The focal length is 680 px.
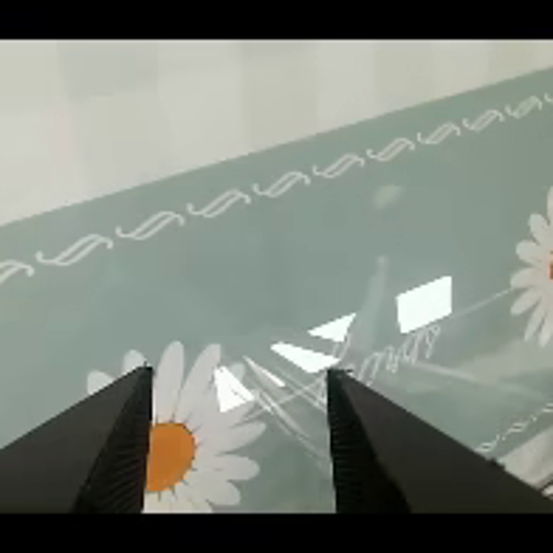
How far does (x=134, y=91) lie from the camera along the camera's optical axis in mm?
268

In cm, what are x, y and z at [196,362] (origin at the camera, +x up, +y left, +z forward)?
(-4.1, 3.8, 31.8)

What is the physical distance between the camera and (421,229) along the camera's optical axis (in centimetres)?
38.0

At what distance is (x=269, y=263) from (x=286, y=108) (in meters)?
0.073

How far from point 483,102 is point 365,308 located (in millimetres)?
132

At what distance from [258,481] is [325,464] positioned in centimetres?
4.6

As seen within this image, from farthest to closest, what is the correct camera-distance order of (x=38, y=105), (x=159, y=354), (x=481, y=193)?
(x=481, y=193) → (x=159, y=354) → (x=38, y=105)

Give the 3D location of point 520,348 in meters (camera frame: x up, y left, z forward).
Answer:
(-0.049, -0.165, 0.464)

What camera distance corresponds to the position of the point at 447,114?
367mm

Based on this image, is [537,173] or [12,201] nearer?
[12,201]

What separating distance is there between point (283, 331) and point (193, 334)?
52mm

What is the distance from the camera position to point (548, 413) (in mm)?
506

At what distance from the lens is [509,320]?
1.469 feet

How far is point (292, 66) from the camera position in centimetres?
30.6

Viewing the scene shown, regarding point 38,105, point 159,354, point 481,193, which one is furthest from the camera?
point 481,193

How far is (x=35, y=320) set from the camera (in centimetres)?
26.9

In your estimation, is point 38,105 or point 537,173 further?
point 537,173

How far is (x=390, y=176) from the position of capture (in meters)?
0.356

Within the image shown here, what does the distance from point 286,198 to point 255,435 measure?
0.124m

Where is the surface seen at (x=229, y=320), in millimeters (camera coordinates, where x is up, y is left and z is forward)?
(-21, 22, 323)

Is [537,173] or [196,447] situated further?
[537,173]

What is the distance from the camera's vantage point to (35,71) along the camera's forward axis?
24.5 centimetres

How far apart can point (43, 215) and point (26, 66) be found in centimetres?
5.5
